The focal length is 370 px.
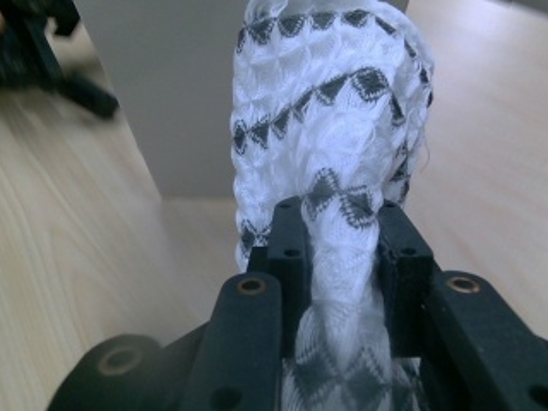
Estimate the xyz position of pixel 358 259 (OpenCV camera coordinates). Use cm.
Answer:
(1.8, 1.1, 7.6)

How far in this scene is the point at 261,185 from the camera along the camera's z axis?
112 millimetres

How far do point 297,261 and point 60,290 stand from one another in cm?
19.1

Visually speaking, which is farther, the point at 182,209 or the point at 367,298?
the point at 182,209

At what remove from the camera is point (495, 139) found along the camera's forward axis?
0.912 feet

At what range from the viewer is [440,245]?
22.1 cm

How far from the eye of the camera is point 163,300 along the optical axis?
0.209 m

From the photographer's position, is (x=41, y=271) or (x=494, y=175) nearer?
(x=41, y=271)

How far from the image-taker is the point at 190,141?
0.219 metres

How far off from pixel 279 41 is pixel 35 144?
271 mm

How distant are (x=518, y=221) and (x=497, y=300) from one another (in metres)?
0.203

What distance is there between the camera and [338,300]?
72mm

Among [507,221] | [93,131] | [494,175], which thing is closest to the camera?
[507,221]

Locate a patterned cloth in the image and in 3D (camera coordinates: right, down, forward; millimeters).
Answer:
[329, 110], at (14, -23, 89)

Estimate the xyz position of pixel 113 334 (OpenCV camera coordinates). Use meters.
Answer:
(-0.082, 0.067, 0.197)

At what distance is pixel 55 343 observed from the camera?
0.196m

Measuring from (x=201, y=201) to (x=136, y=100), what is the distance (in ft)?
0.256

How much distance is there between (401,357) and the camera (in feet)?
0.253
